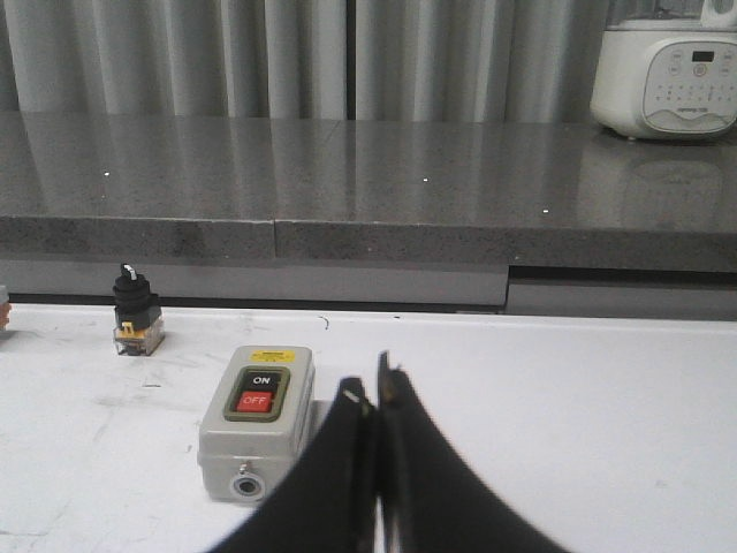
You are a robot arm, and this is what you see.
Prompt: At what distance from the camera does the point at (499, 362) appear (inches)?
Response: Around 18.8 inches

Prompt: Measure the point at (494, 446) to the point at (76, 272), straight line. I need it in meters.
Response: Around 0.429 meters

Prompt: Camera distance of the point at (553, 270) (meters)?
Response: Around 0.541 meters

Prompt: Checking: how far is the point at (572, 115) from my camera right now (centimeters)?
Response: Around 109.5 centimeters

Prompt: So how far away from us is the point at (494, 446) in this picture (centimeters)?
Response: Around 38.5 centimeters

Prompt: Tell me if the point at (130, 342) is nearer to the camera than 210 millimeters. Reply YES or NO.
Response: NO

